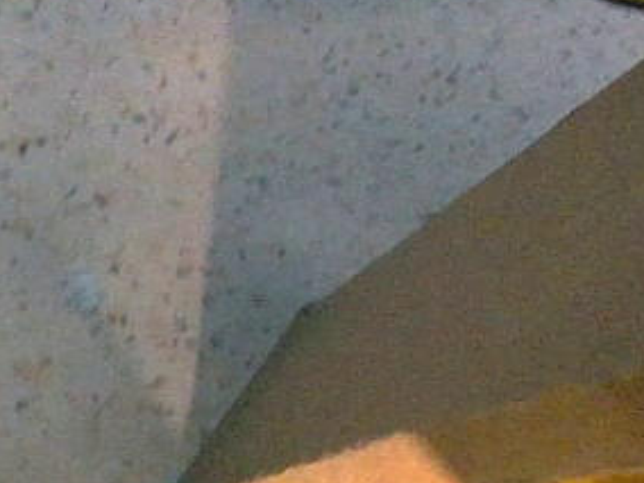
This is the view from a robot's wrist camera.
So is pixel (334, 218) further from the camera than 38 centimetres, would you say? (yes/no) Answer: no
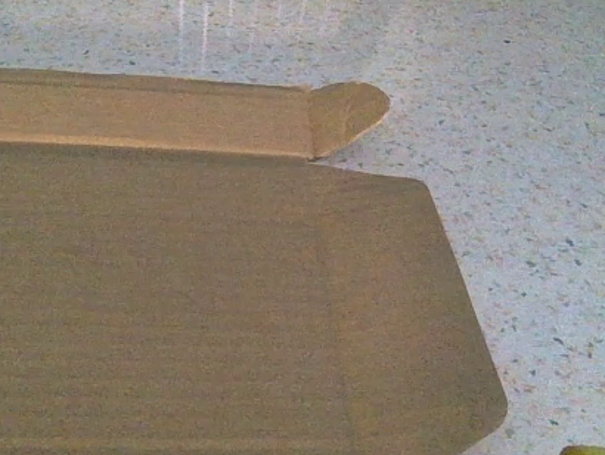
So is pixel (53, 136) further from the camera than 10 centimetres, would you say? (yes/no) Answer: yes
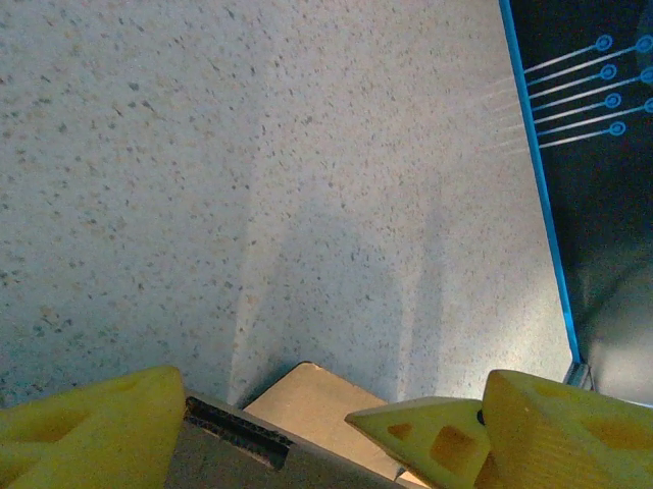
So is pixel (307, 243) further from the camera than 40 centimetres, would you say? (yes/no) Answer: no
